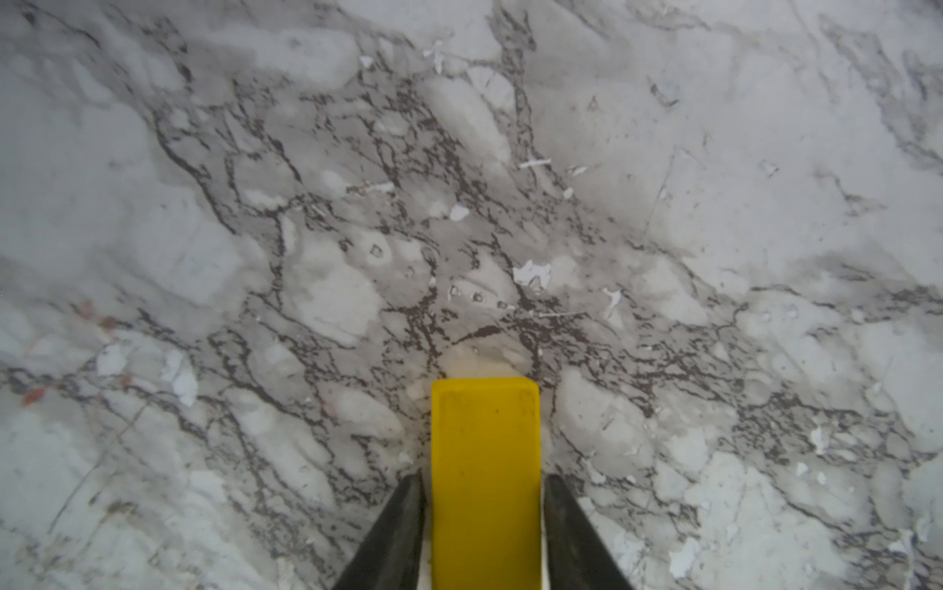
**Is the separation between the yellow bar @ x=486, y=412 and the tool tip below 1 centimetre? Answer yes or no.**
no

